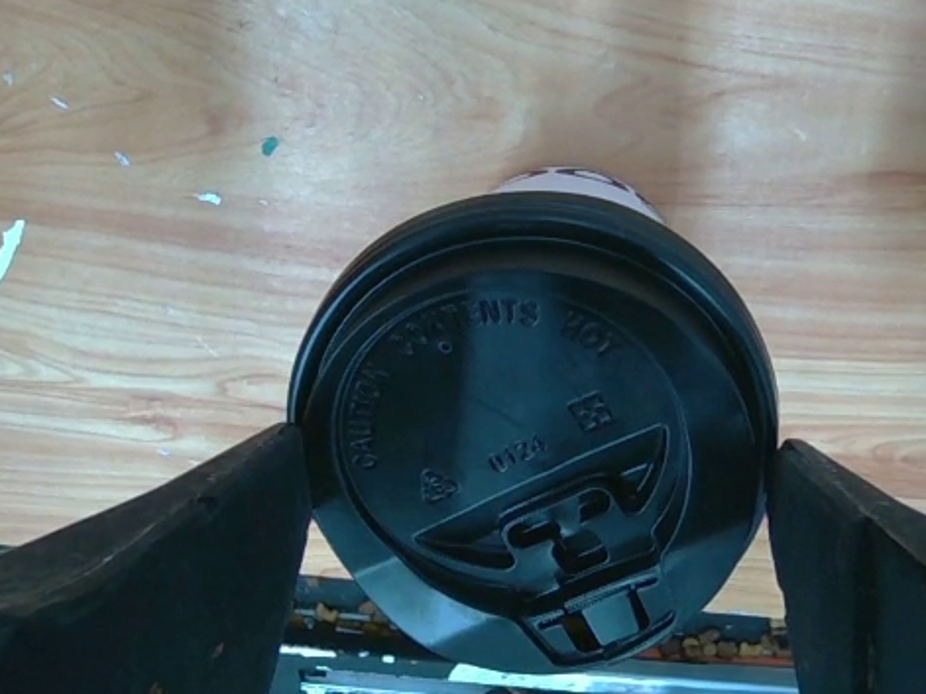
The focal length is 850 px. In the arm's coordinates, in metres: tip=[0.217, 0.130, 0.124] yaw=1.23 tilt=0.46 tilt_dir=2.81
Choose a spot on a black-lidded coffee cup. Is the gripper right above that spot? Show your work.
Black-lidded coffee cup: pixel (535, 388)
Where the gripper would land: (537, 445)
Offset right in the picture ≈ 0.001 m
Offset up in the picture ≈ 0.015 m
Picture right, in the arm's axes = (cos(yaw), sin(yaw)) = (cos(1.23), sin(1.23)) = (0.334, 0.942)
Picture up, in the arm's axes = (-sin(yaw), cos(yaw)) = (-0.942, 0.334)
Move = offset right × picture right + offset up × picture up = 0.001 × (0.334, 0.942) + 0.015 × (-0.942, 0.334) = (-0.014, 0.006) m
Target = tip + move = (0.217, 0.130) + (-0.014, 0.006) = (0.203, 0.136) m
Length of the move = √((-0.014)² + 0.006²) = 0.015 m
Lined up (within 0.02 m)? 0.015 < 0.02, so yes
